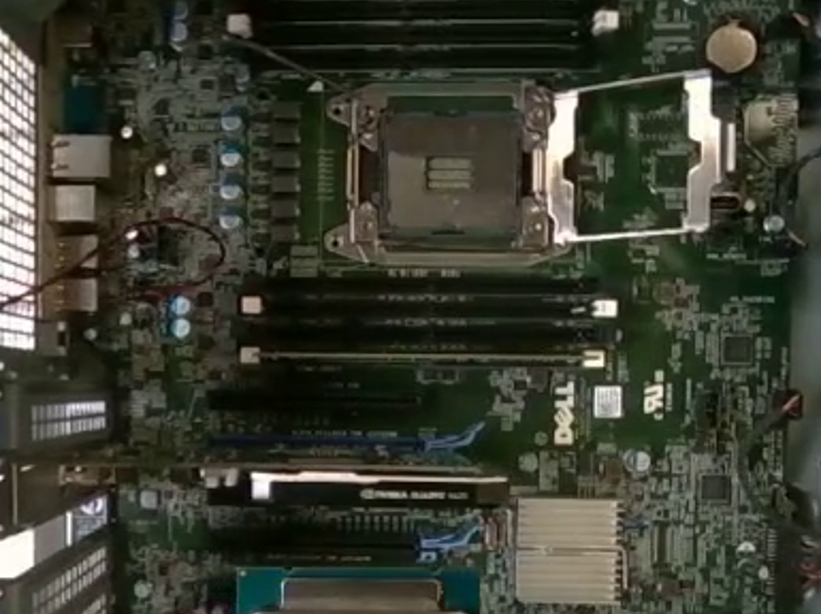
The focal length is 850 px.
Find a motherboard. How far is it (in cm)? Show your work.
Location: (427, 295)
Endpoints: (72, 341), (788, 328)
Size in pixels = √((788 − 72)² + (341 − 328)²) = 716 px
True size ≈ 30.2 cm
Depth = focal length × true size / size in pixels = 850 × 30.2 / 716 = 35.9 cm
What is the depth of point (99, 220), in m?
0.343
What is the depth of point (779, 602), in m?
0.356
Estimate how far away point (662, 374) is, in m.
0.356
